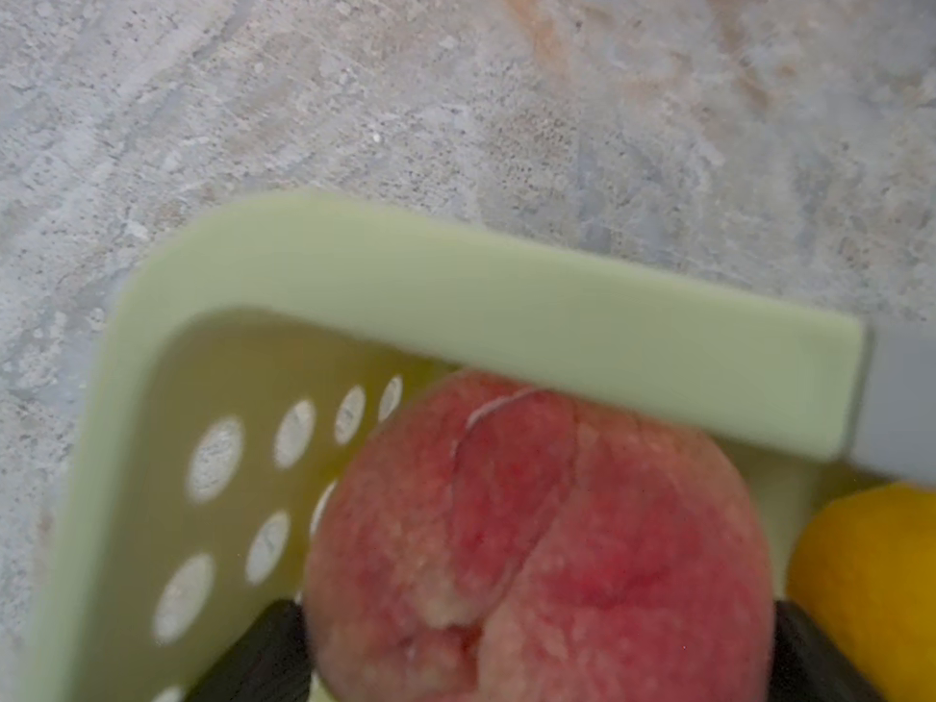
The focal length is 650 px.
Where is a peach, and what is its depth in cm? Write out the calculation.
Location: (538, 571)
Opposite edges: (304, 609), (771, 609)
Size in the image = 771 - 304 = 467 px
Physical size: about 5.9 cm
Depth = focal length * physical size / size in the image = 650 * 5.9 / 467 = 8.2 cm
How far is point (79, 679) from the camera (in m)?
0.065
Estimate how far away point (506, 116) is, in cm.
14.4
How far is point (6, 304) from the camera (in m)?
0.159
